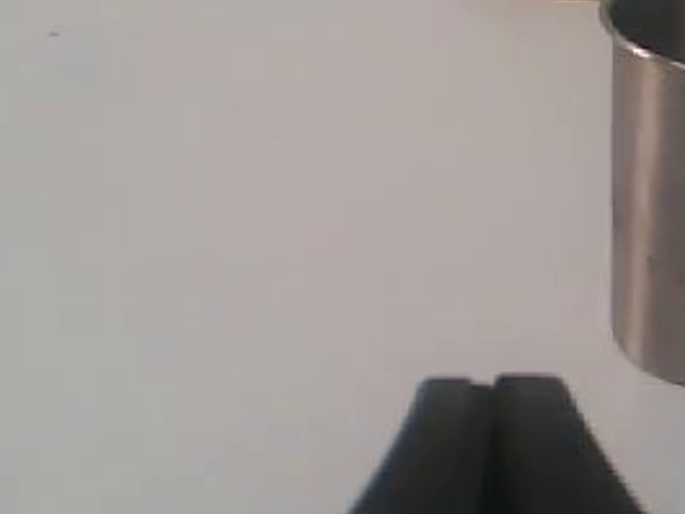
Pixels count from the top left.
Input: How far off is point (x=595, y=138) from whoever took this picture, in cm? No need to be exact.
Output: 56
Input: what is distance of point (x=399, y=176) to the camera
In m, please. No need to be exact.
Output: 0.53
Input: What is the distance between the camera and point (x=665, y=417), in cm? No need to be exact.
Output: 40
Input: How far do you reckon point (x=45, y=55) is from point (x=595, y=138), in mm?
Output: 272
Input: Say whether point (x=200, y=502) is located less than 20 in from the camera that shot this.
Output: Yep.
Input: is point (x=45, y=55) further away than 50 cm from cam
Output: Yep.
